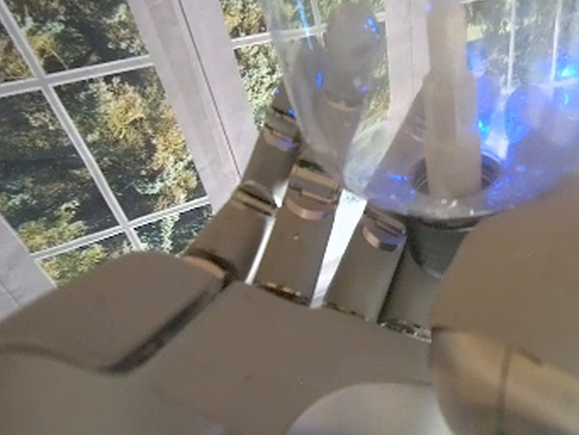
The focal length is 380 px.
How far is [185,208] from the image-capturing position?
0.65 meters

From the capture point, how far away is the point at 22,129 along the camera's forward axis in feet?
1.82

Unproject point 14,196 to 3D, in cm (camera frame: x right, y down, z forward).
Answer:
(-32.8, -2.5, 58.8)

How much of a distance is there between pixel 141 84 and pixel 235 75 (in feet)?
0.37

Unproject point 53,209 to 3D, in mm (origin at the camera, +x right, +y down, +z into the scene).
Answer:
(-297, -9, 606)

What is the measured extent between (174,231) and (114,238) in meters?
0.08

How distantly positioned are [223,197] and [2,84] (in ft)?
0.88

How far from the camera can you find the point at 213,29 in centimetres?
53.9

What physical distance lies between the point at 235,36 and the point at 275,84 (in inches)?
3.02

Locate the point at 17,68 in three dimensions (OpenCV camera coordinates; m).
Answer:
(-0.288, -0.154, 0.523)

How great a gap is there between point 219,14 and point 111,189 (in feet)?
0.88

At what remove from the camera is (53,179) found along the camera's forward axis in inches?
23.16

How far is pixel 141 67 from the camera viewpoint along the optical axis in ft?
1.79

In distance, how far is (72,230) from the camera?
0.63 m

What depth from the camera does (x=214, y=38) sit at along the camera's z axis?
0.55 metres

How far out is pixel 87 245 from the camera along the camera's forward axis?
64.2cm

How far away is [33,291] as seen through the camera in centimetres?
65.8

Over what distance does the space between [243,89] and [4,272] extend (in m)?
0.39
